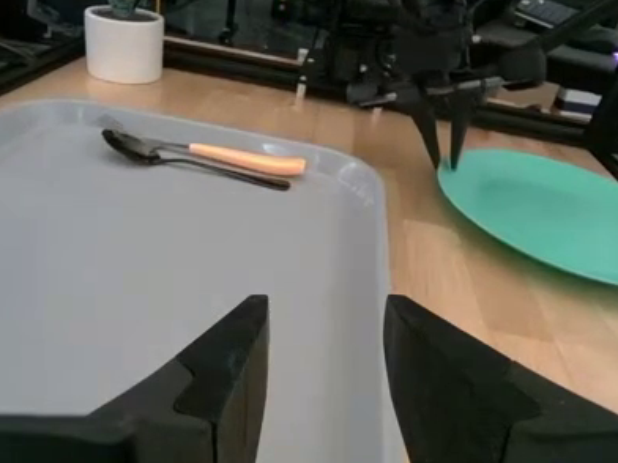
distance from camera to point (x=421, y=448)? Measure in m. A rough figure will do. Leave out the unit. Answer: 0.08
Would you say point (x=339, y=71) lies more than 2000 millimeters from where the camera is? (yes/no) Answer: No
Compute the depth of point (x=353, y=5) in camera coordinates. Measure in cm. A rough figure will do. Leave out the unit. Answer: 64
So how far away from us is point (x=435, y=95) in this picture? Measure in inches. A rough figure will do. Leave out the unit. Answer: 20
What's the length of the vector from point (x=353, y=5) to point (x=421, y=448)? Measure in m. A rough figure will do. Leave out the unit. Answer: 0.64
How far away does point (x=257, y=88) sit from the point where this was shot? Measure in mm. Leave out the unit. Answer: 729
